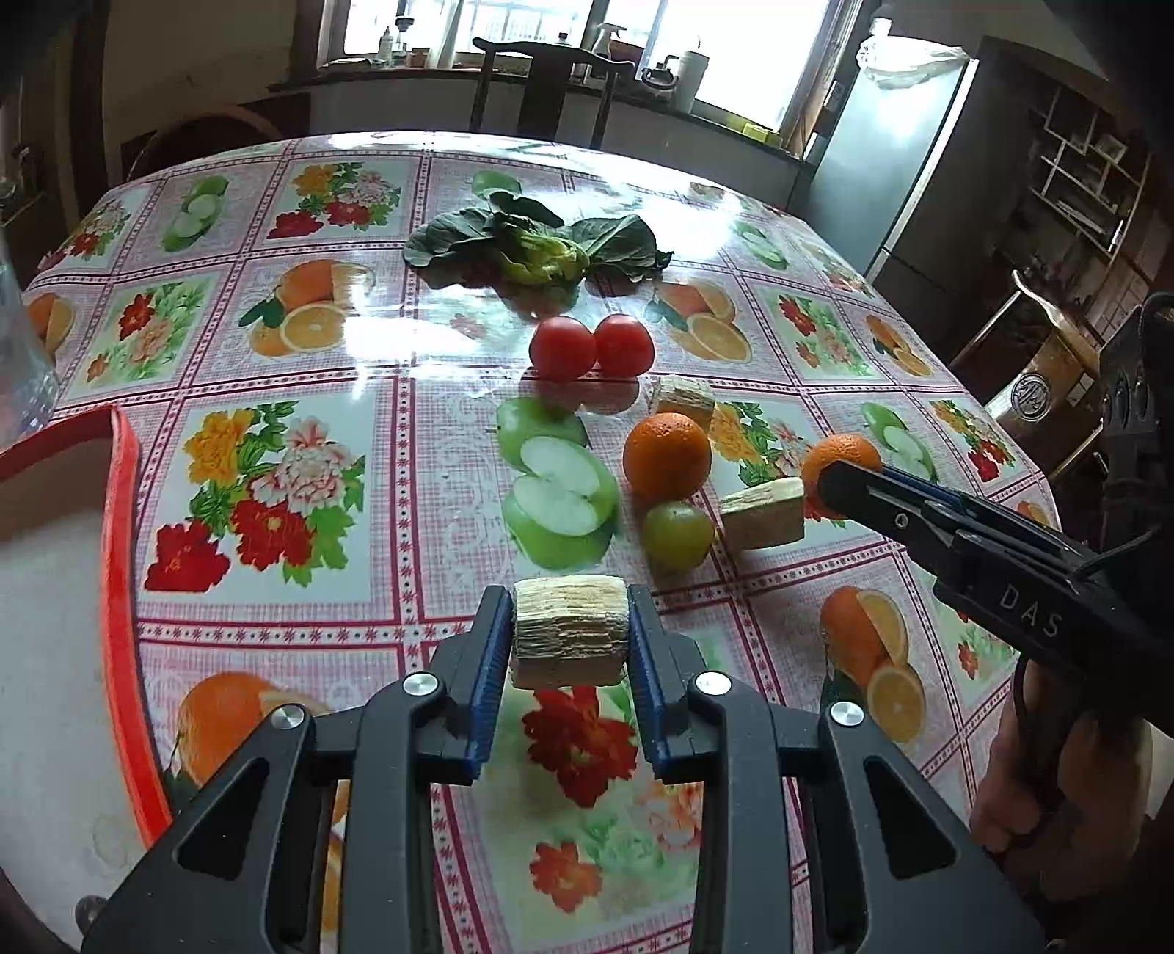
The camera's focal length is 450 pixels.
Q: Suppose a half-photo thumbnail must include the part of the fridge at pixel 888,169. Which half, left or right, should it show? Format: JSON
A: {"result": "right"}
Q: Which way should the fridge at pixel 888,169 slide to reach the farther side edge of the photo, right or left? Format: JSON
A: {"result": "left"}
